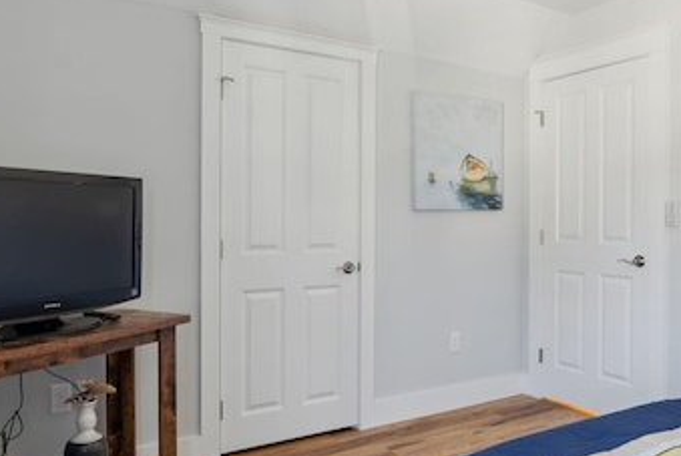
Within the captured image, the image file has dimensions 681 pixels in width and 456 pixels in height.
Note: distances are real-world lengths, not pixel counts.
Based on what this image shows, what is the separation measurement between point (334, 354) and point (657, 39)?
2458mm

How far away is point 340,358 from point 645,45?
2.41 m

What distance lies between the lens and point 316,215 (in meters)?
3.22

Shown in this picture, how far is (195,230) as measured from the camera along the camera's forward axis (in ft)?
9.51

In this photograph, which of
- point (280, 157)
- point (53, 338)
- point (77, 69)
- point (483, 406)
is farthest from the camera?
point (483, 406)

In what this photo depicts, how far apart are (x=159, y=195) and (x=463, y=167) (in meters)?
1.83

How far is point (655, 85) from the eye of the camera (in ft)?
10.1

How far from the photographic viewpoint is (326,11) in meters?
3.08

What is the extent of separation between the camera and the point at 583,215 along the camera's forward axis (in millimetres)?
3511

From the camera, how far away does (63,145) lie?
2615 millimetres

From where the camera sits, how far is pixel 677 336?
2.99 metres

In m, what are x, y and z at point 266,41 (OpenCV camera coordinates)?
(-0.36, -0.94, 3.04)

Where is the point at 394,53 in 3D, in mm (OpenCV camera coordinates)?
(327, -1013, 3442)

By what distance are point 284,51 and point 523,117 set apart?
1.72 m

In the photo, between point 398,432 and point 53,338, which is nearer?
point 53,338

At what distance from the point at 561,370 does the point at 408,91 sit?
6.57ft

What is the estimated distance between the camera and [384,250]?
344cm

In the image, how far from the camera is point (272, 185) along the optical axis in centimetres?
310

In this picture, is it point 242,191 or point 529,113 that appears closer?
point 242,191

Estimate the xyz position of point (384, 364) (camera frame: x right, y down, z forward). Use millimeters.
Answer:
(268, 798, 3424)

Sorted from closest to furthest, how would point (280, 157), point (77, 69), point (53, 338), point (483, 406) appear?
point (53, 338) < point (77, 69) < point (280, 157) < point (483, 406)

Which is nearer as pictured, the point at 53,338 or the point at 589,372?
the point at 53,338

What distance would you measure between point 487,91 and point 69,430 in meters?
2.97
